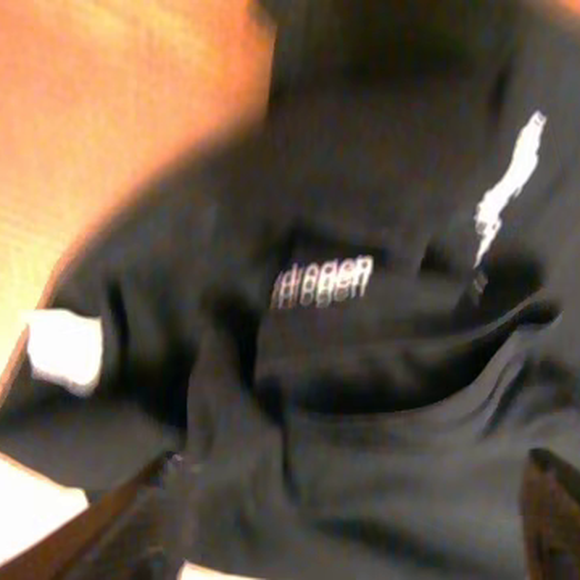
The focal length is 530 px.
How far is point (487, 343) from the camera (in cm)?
24.8
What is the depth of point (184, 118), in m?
0.221
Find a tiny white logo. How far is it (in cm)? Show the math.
Location: (509, 186)
Opposite edges: (478, 235), (546, 119)
Size in the image = sqrt((546 - 478)^2 + (235 - 119)^2) = 134 px
Physical size: about 6.4 cm
Depth = focal length * physical size / size in the image = 530 * 6.4 / 134 = 25.3 cm
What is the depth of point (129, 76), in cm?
21.6
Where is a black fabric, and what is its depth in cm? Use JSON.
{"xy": [360, 411], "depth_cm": 24.1}
